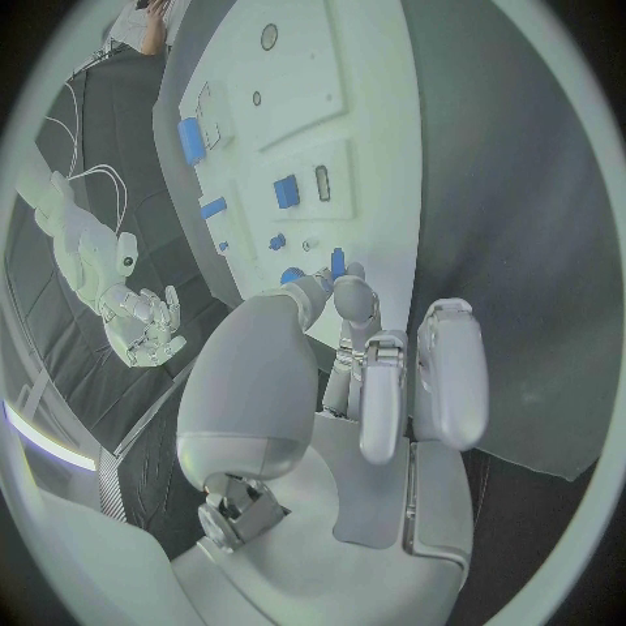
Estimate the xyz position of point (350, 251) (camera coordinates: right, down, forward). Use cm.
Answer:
(3.2, -4.9, 16.4)

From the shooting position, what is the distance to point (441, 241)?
0.362 ft

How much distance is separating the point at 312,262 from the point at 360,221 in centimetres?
8.0

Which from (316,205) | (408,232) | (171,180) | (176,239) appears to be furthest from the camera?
(176,239)

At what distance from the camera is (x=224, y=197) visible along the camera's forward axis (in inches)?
8.97

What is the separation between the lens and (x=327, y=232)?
0.554 feet

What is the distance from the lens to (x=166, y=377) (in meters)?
1.024

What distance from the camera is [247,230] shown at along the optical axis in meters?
0.248

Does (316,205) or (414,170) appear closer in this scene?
(414,170)

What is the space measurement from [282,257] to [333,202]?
0.119 metres

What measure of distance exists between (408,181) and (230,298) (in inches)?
21.59

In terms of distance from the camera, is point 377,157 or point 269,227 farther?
point 269,227

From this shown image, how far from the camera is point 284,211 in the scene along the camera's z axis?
0.180 meters

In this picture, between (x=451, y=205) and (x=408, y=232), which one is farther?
(x=408, y=232)

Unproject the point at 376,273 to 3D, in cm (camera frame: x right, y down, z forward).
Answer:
(5.5, -3.1, 15.7)

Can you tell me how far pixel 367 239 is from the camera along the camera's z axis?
5.74 inches

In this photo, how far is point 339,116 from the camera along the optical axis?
10.0 cm

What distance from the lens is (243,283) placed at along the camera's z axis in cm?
38.2

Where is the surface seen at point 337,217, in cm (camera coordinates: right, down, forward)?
(1.8, -6.8, 14.4)

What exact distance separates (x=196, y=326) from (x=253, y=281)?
1250mm

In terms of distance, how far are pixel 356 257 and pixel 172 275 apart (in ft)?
4.106

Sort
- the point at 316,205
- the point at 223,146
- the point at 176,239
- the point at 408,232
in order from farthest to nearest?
1. the point at 176,239
2. the point at 223,146
3. the point at 316,205
4. the point at 408,232

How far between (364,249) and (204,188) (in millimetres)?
331
